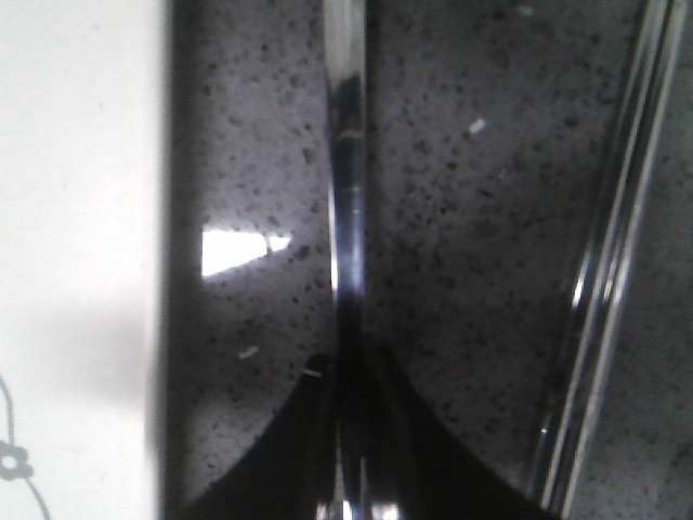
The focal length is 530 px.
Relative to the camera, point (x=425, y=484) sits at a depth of 6.7 centimetres.
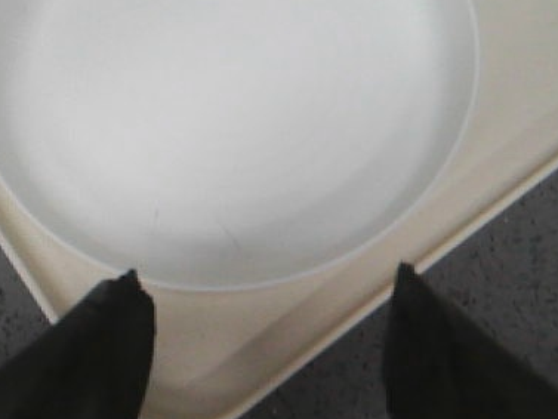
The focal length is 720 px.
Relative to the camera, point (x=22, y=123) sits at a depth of 26.8 centimetres.
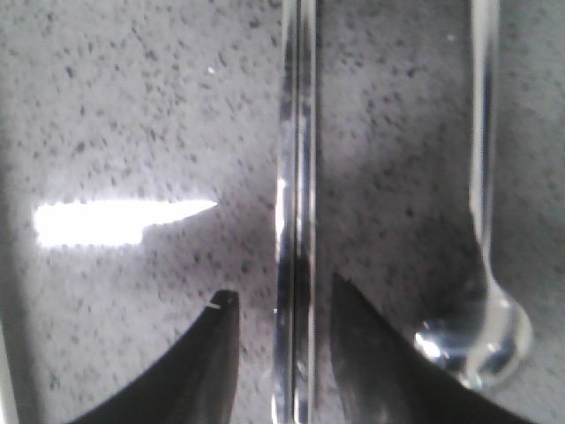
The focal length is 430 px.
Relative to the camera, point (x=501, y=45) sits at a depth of 12.7 centimetres.
